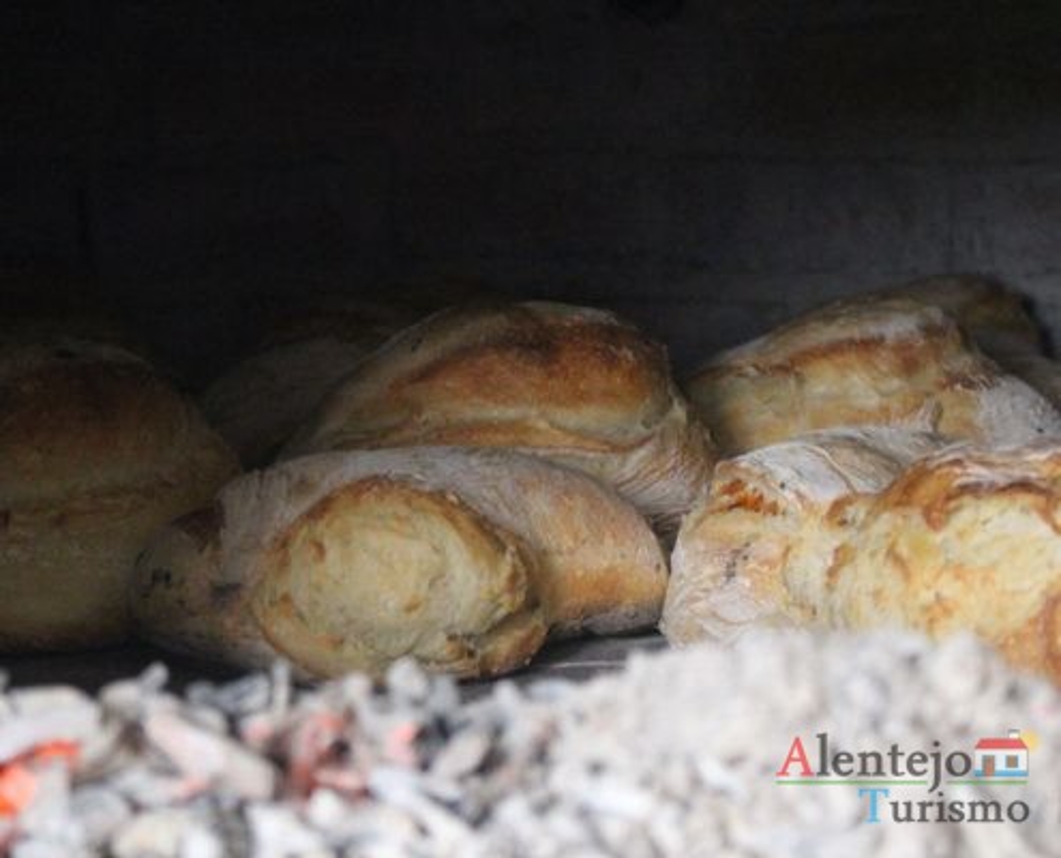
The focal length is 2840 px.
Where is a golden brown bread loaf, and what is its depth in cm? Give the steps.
Position in the image: (399, 565)
Edge pixels: (138, 578), (656, 548)
Span in pixels = sqrt((656 - 138)^2 + (578 - 548)^2) = 519 px
Actual span ≈ 26.0 cm
Depth = focal length * actual span / span in pixels = 2840 * 26.0 / 519 = 142.3 cm
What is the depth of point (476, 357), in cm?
156.5
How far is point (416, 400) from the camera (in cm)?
156.3
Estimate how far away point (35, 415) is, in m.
1.475
